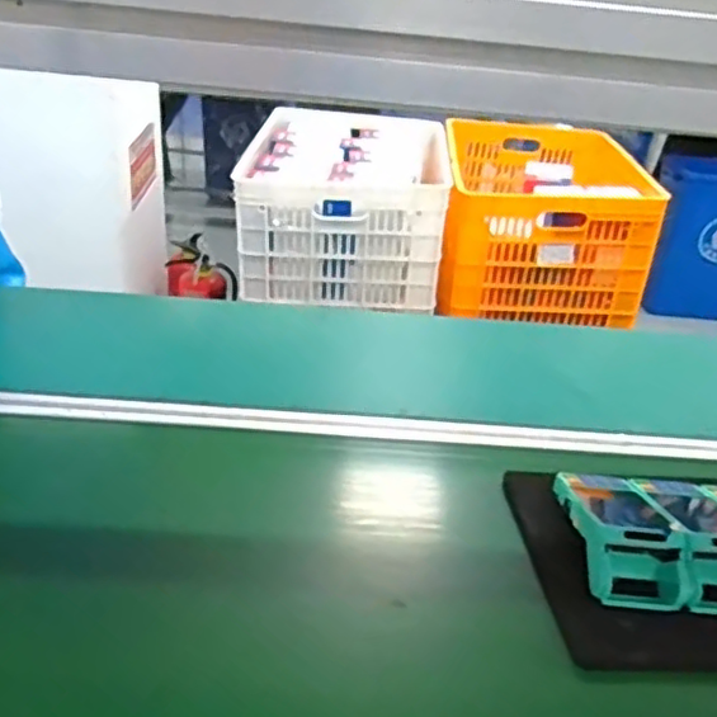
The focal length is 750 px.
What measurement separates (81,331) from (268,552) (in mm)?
690

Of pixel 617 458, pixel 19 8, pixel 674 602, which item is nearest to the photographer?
pixel 19 8

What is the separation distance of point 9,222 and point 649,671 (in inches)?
55.04

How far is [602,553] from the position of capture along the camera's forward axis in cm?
64.9

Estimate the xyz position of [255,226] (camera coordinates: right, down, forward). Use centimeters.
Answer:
(-21.9, -28.1, 160.3)

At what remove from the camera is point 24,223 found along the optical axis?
1525 mm

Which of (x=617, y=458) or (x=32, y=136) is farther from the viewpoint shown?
(x=32, y=136)

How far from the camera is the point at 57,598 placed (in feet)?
2.174

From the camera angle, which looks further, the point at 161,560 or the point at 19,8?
the point at 161,560

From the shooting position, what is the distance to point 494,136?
2.131 m

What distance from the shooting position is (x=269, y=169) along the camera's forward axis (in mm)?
1732

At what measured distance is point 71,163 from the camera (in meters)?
1.531

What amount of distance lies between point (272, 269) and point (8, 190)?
0.548m

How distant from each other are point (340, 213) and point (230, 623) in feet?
3.519

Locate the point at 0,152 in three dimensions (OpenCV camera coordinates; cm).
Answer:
(-67.9, -39.0, 141.3)

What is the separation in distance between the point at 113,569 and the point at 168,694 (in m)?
0.125

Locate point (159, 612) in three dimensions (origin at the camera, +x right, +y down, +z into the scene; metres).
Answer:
(-0.185, 0.236, 0.684)

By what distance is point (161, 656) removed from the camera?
0.678m

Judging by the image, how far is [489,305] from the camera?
1758 millimetres

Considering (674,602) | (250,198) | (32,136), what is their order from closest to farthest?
(674,602) → (32,136) → (250,198)

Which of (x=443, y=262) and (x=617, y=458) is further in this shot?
(x=443, y=262)

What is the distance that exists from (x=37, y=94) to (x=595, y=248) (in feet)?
3.902

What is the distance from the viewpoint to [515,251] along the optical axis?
5.614 ft
